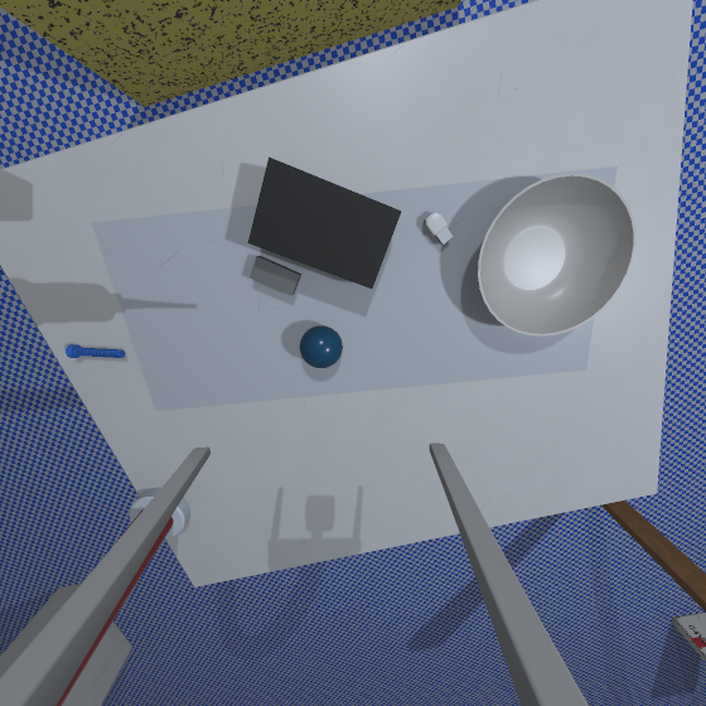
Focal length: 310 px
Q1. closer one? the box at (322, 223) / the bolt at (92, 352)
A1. the box

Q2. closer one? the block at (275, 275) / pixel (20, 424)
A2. the block at (275, 275)

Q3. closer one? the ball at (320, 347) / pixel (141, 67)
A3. the ball at (320, 347)

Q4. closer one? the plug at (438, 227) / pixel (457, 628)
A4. the plug at (438, 227)

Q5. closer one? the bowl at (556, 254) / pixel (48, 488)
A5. the bowl at (556, 254)

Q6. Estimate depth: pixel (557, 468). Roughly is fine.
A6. 0.52m

